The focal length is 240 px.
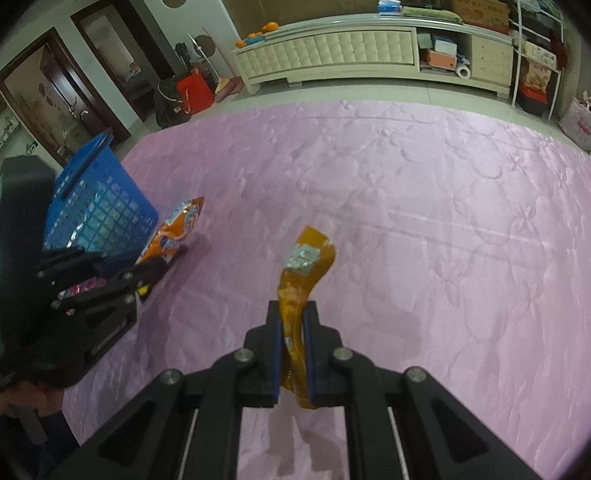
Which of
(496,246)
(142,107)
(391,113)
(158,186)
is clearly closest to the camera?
(496,246)

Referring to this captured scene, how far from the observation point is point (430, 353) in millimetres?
123

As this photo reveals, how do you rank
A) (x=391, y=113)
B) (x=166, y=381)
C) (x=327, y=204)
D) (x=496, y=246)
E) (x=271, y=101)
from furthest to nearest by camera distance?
1. (x=271, y=101)
2. (x=391, y=113)
3. (x=327, y=204)
4. (x=496, y=246)
5. (x=166, y=381)

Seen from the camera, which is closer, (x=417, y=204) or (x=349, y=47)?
(x=417, y=204)

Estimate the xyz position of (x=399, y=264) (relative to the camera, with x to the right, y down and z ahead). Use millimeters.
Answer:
(74, 17, 160)

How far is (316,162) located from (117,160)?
21.4cm

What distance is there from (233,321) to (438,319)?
149 mm

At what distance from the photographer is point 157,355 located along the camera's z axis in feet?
0.576

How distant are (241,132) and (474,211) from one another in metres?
0.308

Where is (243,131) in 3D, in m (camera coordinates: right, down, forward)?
(-0.074, -0.158, 0.319)

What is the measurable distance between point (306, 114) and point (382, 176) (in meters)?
0.156

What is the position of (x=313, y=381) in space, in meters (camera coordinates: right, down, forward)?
(0.006, 0.047, 0.070)

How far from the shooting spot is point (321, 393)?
6.5cm

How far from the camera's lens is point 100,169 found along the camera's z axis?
0.569 feet

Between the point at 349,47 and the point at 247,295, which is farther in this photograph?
the point at 349,47

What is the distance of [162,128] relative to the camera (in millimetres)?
1622

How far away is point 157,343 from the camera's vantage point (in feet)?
0.598

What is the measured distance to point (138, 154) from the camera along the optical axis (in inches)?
17.65

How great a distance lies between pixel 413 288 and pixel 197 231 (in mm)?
207

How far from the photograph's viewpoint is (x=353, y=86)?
116.0 centimetres

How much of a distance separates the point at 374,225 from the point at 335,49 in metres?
1.374

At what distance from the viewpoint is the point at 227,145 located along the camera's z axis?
12.22 inches

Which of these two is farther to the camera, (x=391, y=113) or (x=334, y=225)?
(x=391, y=113)
